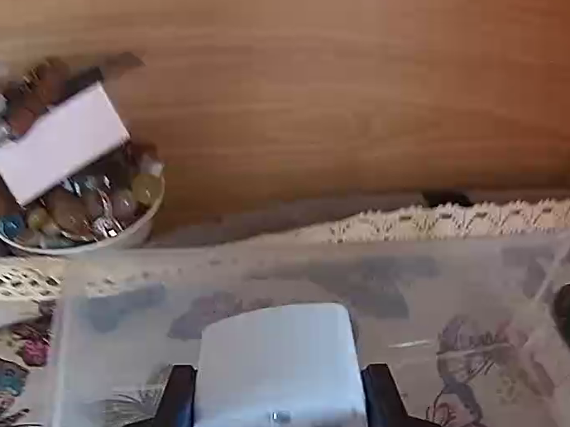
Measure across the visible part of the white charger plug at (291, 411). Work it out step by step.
Actual size ≈ 3.5 cm
Opposite edges: (194, 411), (364, 411)
Size in pixels = 364 − 194 = 170 px
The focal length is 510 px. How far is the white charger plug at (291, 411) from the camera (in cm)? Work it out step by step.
Distance from the camera = focal length × actual size / size in pixels = 510 × 3.5 / 170 = 10.5 cm
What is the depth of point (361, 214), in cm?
31.7
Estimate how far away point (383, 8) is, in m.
0.308
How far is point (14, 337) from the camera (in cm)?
23.3
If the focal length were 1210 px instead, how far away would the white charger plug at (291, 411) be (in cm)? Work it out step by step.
Distance from the camera = focal length × actual size / size in pixels = 1210 × 3.5 / 170 = 24.9 cm
